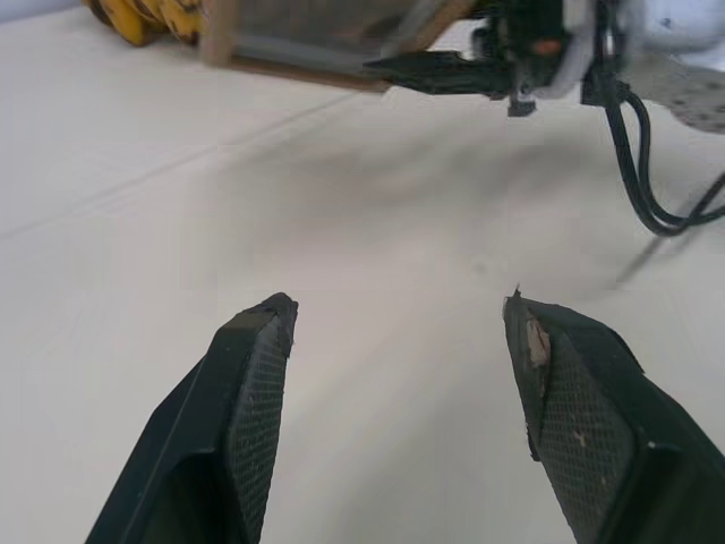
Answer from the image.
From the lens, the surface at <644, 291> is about 25.6 cm away.
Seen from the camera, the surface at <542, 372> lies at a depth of 8.1 cm.
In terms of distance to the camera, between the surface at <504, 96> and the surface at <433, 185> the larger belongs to the surface at <433, 185>.
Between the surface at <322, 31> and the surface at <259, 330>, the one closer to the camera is the surface at <259, 330>.
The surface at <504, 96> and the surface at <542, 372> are 21.3 cm apart.
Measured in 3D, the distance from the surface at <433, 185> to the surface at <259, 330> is 24.9 cm.
